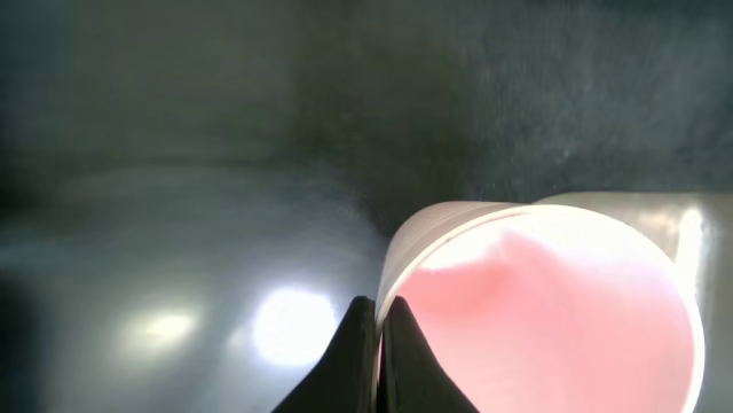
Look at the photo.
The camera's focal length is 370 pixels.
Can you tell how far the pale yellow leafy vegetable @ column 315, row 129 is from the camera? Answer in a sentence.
The camera can't see the pale yellow leafy vegetable from here.
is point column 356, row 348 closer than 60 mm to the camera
no
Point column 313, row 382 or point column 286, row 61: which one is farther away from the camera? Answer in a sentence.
As for point column 313, row 382 and point column 286, row 61, the farther away is point column 286, row 61.
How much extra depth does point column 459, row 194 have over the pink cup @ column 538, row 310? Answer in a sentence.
From the viewpoint, point column 459, row 194 is farther than the pink cup @ column 538, row 310 by approximately 84 mm.
